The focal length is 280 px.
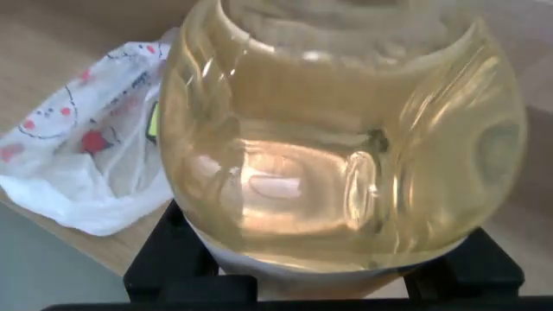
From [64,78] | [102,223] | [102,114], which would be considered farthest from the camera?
[64,78]

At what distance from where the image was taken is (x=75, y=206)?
0.334m

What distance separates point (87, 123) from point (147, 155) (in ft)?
0.295

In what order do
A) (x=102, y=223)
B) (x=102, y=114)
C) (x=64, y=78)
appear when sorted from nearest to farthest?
(x=102, y=223) < (x=102, y=114) < (x=64, y=78)

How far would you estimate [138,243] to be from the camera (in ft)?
1.265

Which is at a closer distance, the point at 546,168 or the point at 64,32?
the point at 546,168

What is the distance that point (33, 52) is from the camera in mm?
525

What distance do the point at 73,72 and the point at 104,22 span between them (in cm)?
12.1

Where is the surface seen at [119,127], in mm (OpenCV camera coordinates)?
(-248, -43, 440)

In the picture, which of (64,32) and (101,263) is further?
(64,32)

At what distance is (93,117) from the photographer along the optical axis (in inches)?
15.79

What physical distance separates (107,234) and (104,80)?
0.728ft

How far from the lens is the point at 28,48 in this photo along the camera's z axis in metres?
0.529

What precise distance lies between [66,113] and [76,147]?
0.048 meters

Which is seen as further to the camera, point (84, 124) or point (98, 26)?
point (98, 26)

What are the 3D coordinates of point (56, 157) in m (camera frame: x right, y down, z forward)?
(-0.302, 0.004, 0.380)

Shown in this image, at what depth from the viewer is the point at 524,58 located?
1.155 feet

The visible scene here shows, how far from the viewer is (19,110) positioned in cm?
48.1

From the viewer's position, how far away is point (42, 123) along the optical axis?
37.2 centimetres

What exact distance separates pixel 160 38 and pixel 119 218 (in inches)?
13.51

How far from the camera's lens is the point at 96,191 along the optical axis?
391mm

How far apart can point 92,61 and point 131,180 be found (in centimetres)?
25.9

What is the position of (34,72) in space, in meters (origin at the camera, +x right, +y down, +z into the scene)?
(-0.444, -0.152, 0.508)
